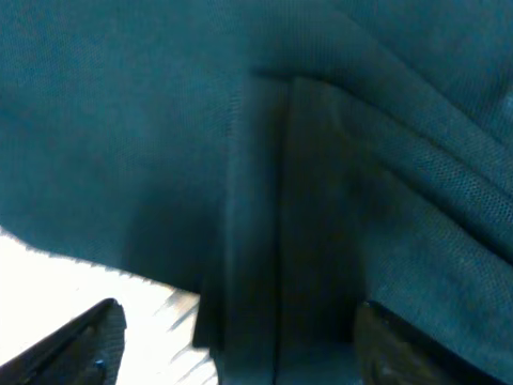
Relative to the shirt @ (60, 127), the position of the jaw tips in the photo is lower.
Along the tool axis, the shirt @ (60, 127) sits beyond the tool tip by 41mm.
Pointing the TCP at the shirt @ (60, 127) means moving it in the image up.
